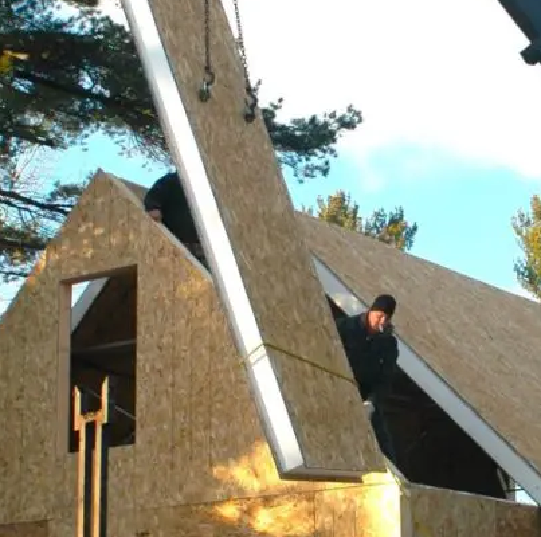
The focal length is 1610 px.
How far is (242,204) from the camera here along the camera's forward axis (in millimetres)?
10782

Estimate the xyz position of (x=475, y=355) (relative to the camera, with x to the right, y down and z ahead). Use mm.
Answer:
(2063, 867, 16093)

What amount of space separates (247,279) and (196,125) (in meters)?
1.18

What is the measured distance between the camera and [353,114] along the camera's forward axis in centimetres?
1994

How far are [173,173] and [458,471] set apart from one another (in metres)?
5.74

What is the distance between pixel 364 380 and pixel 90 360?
473 centimetres

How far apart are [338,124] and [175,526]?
7471 millimetres

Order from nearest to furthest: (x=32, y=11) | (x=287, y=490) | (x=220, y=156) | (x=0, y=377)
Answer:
(x=220, y=156) < (x=287, y=490) < (x=0, y=377) < (x=32, y=11)

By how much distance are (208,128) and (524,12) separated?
3811mm

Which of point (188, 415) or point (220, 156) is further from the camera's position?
point (188, 415)

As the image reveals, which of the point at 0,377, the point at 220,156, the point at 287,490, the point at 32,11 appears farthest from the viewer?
the point at 32,11

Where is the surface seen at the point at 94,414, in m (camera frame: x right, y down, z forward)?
(-0.95, 0.79, 8.81)

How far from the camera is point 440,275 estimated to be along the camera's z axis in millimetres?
19032

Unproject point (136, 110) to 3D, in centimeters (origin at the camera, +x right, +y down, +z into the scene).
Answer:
(-157, -185, 1935)

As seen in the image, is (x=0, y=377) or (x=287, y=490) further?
(x=0, y=377)

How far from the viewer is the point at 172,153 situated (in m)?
10.6

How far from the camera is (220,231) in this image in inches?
403

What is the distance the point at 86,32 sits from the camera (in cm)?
1872

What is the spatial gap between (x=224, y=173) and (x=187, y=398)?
3.65m

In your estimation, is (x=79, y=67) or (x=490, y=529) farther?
(x=79, y=67)

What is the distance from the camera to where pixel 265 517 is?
13126 mm

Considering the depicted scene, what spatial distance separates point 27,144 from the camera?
1891 centimetres

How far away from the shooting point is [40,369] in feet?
49.4
